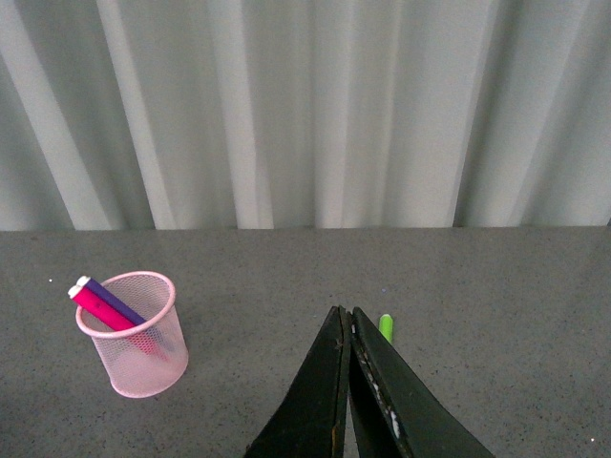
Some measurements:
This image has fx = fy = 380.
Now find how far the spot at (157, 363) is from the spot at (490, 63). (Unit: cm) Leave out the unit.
57.7
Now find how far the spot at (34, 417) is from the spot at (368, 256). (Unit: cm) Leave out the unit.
45.1
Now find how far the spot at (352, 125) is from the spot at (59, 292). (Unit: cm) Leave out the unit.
48.4
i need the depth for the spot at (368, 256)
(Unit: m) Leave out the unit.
0.594
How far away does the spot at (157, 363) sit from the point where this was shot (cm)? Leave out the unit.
37.0
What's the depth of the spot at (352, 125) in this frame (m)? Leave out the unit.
0.565
